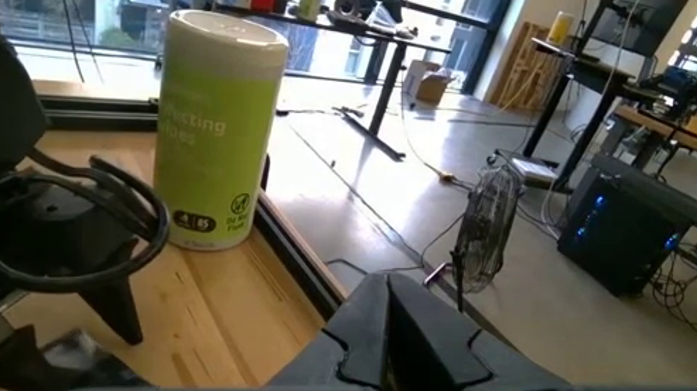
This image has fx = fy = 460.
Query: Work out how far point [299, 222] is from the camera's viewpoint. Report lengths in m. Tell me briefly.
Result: About 2.16 meters from the camera.
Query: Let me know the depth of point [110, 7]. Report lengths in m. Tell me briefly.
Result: Looks like 3.14 meters.
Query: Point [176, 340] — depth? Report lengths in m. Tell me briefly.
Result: I'd estimate 0.36 meters.
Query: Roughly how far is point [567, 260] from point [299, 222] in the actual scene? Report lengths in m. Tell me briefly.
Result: Looks like 1.58 meters.
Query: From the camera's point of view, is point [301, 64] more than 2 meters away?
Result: Yes.
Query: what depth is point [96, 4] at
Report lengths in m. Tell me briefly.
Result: It's roughly 3.10 meters from the lens.
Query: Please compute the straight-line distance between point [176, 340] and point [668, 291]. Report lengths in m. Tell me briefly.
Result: Roughly 3.03 meters.
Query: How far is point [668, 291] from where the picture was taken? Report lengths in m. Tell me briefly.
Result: I'd say 2.61 meters.
